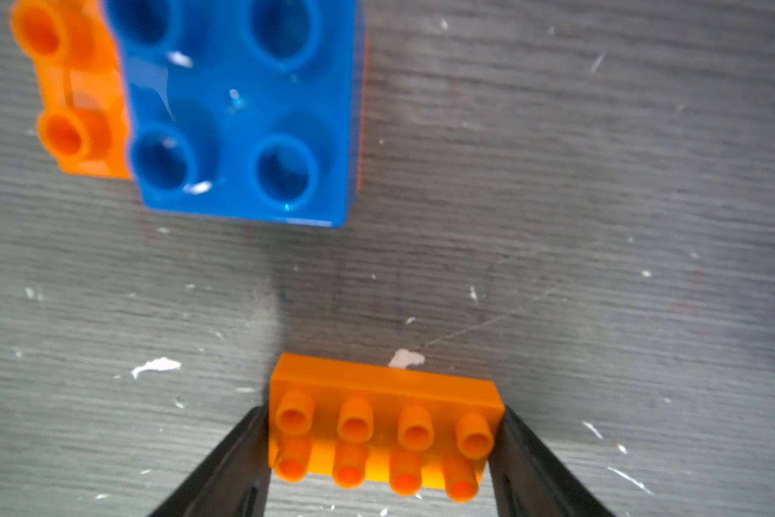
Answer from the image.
Prompt: In the real world, how long is the orange brick seen at (403, 428) in inches?
Response: 2.3 inches

Prompt: Let me know the depth of the orange brick seen at (403, 428). (in inches)
Response: 3.1 inches

